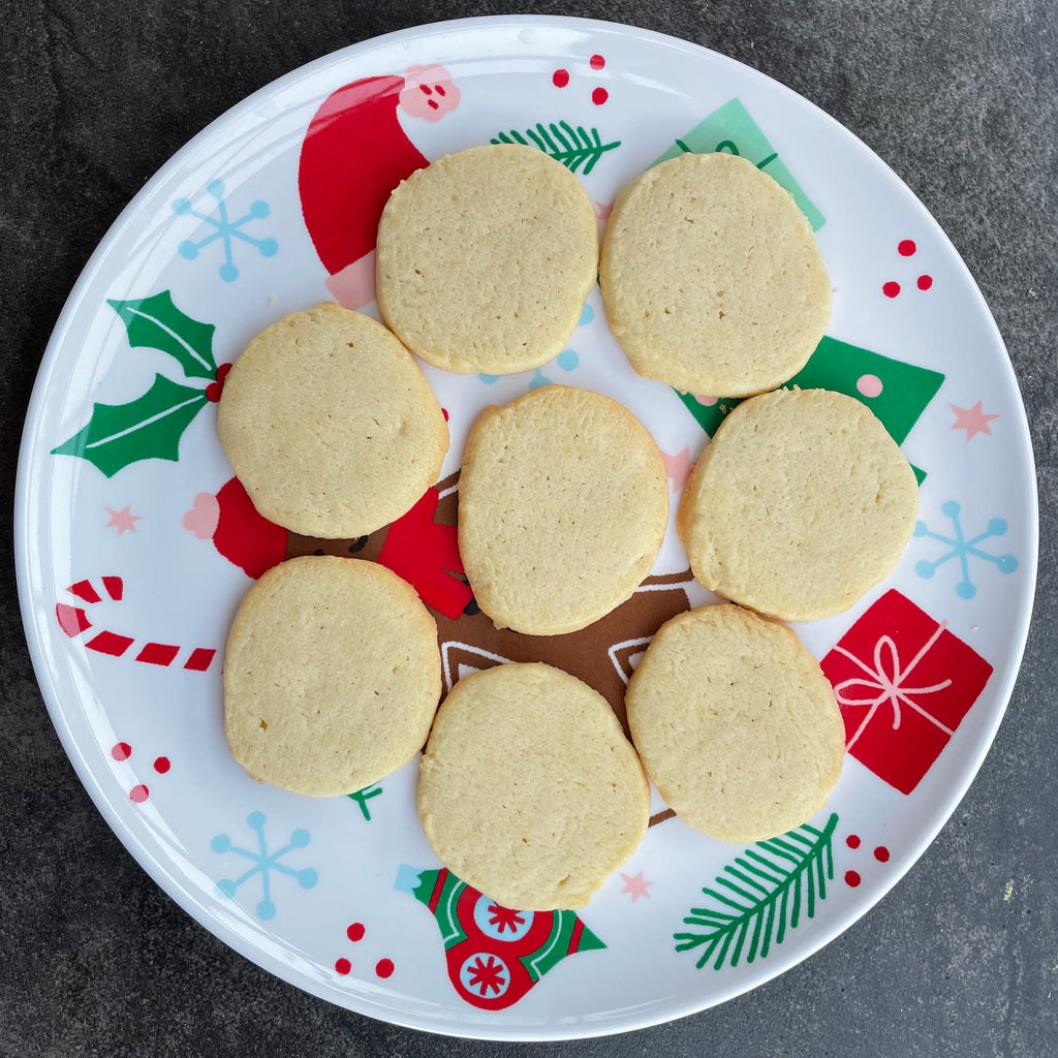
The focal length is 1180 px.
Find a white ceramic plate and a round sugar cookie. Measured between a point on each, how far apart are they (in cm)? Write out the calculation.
White ceramic plate: at (203, 542), depth ≈ 30.2 cm
Round sugar cookie: at (712, 276), depth ≈ 30.0 cm
Difference in the image plane ≈ 14.7 cm
Depth difference = 30.2 - 30.0 = 0.2 cm
Total distance = sqrt(difference in the image plane^2 + depth difference^2) = sqrt(14.7^2 + 0.2^2) = 14.7 cm
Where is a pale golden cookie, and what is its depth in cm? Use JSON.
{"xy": [559, 509], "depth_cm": 29.9}
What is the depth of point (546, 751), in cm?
30.1
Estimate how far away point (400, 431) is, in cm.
29.5
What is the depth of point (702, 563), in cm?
30.3
